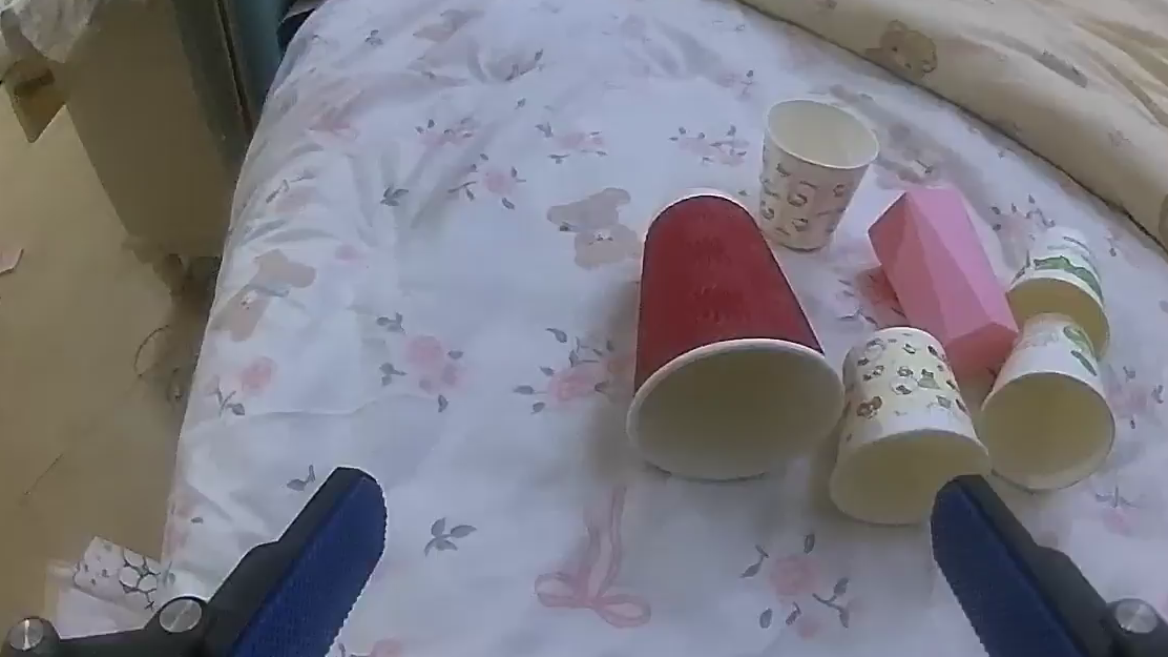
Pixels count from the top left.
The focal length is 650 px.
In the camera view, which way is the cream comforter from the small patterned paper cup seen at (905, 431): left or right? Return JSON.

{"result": "right"}

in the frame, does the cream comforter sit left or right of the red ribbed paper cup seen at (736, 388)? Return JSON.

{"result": "right"}

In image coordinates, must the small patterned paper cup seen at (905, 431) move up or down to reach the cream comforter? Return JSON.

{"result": "up"}

